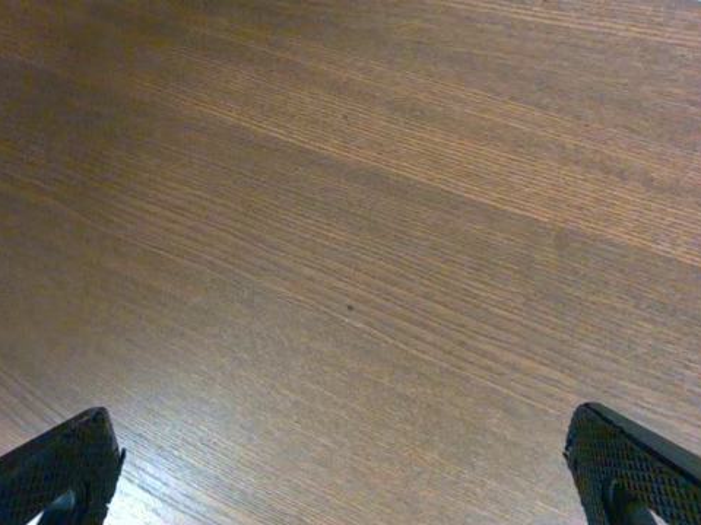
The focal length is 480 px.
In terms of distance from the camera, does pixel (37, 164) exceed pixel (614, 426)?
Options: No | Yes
Yes
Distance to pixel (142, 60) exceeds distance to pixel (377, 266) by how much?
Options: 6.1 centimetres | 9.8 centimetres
6.1 centimetres
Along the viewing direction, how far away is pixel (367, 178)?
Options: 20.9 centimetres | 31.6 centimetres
31.6 centimetres
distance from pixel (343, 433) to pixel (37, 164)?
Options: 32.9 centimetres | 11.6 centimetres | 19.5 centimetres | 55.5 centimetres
32.9 centimetres
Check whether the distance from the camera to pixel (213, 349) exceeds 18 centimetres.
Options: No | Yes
Yes
